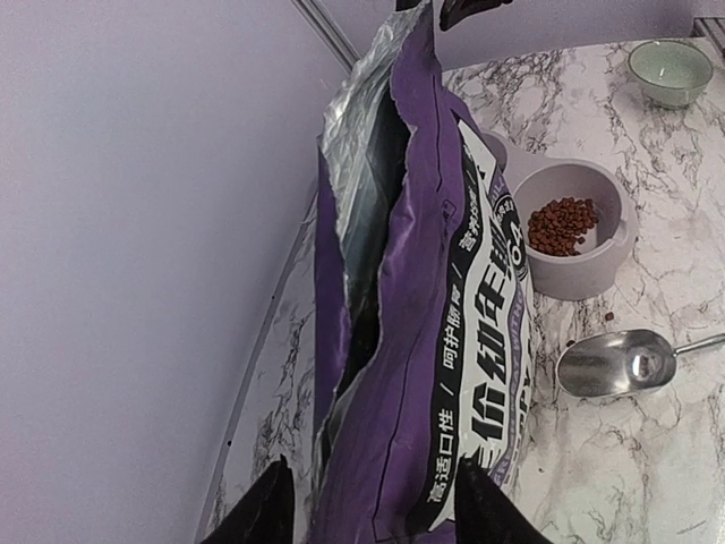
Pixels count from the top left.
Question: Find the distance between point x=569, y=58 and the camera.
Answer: It's roughly 515mm from the lens.

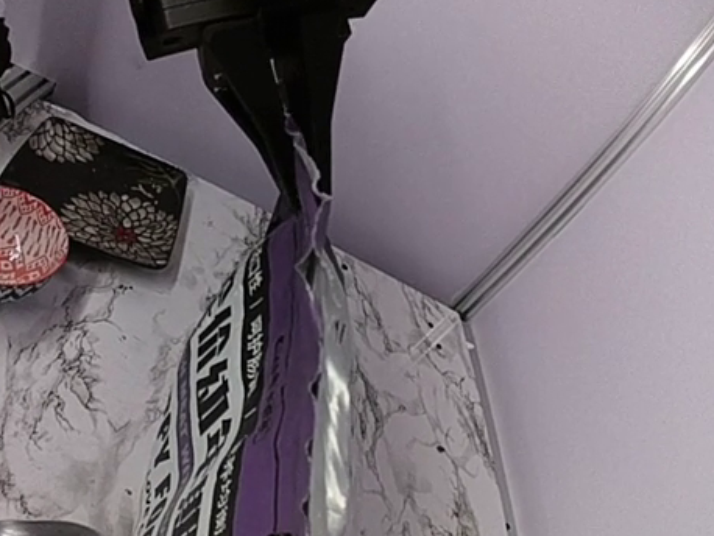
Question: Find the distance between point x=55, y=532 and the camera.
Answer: It's roughly 240mm from the lens.

